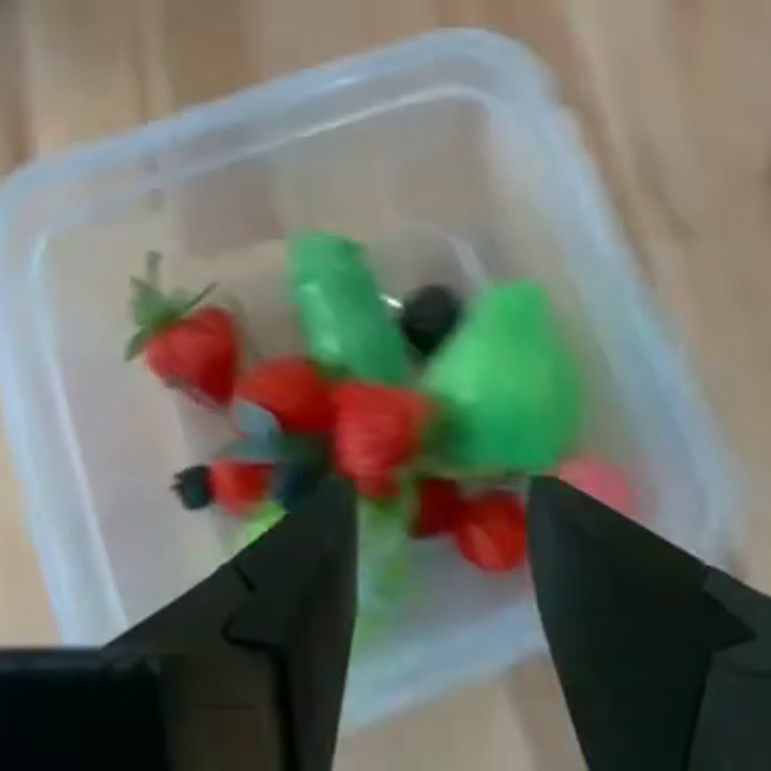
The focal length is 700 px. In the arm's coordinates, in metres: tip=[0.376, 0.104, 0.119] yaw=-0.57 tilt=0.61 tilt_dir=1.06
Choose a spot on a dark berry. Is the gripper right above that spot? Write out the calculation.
Dark berry: pixel (433, 307)
Spot straight below the gripper: (441, 544)
Gap right in the picture ≈ -0.001 m
Gap up in the picture ≈ 0.078 m
Picture right, in the arm's axes = (cos(yaw), sin(yaw)) = (cos(-0.57), sin(-0.57)) = (0.842, -0.540)
Picture up, in the arm's axes = (-sin(yaw), cos(yaw)) = (0.540, 0.842)
Move = gap right * picture right + gap up * picture up = -0.001 * (0.842, -0.540) + 0.078 * (0.540, 0.842) = (0.041, 0.066) m
Goal = tip + move = (0.376, 0.104) + (0.041, 0.066) = (0.417, 0.170) m
Distance to move = sqrt(0.041^2 + 0.066^2) = 0.078 m
Lined up (within 0.02 m)? 0.078 >= 0.02, so no
